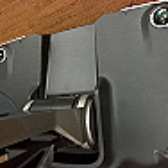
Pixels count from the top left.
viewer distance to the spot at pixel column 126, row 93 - 413 mm
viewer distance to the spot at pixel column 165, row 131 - 379 mm
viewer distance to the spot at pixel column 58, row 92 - 510 mm
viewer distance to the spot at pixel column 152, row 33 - 411 mm
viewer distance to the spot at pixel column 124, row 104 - 411 mm
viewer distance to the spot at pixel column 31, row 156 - 111 mm
